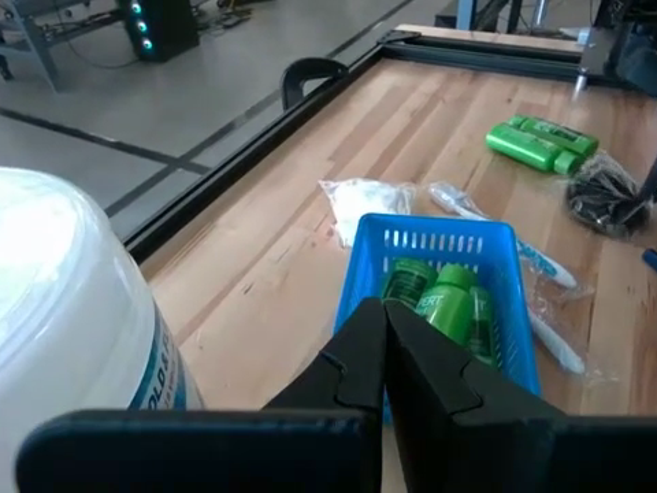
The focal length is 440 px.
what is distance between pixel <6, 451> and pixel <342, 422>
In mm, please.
Straight line: 71 millimeters.

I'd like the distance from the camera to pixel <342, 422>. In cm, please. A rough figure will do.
About 3 centimeters from the camera.

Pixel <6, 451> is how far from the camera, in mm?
74 millimeters, roughly.

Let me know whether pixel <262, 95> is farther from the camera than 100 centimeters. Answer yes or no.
yes

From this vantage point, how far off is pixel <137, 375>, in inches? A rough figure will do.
Estimated at 4 inches.

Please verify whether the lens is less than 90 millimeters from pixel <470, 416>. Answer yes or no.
yes

